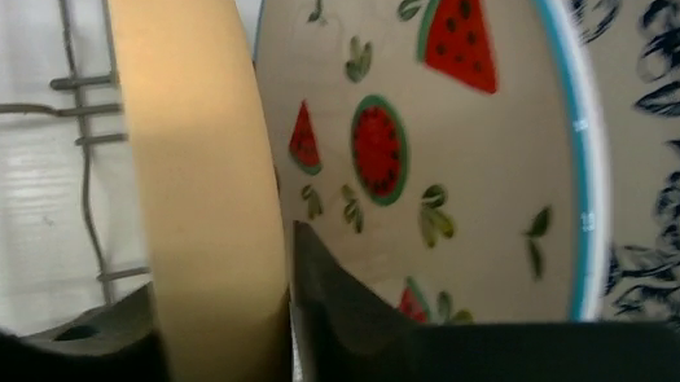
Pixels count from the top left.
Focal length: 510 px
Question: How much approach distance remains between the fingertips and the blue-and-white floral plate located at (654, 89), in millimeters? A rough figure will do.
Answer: About 24 mm

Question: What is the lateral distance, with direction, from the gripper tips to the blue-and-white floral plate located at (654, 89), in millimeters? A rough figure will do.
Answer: 108 mm right

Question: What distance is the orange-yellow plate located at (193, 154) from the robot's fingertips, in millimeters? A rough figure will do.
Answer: About 72 mm

